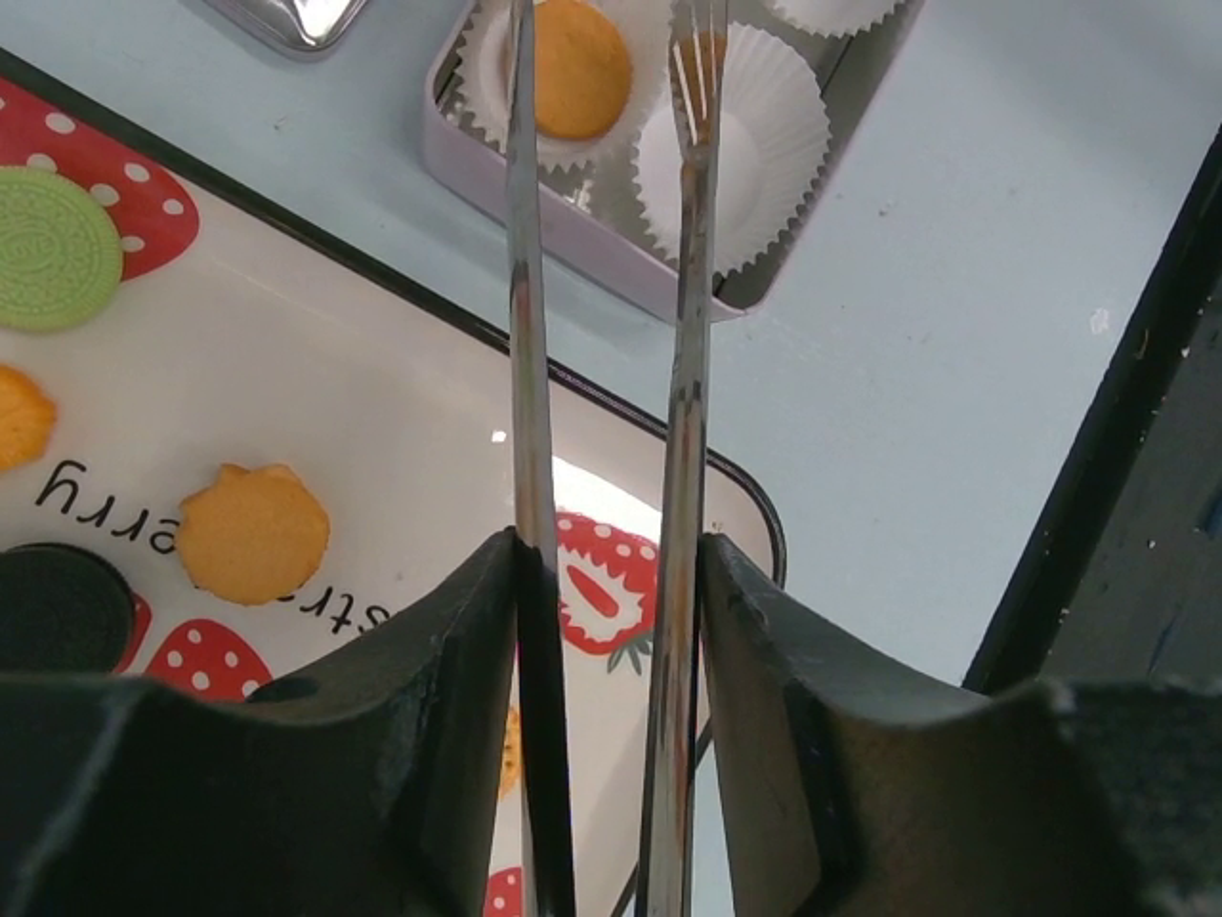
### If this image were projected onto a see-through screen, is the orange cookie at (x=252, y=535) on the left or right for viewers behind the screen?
right

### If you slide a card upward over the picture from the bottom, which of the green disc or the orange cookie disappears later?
the green disc

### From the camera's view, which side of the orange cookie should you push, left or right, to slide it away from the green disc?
left

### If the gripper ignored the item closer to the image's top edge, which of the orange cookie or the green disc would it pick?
the orange cookie

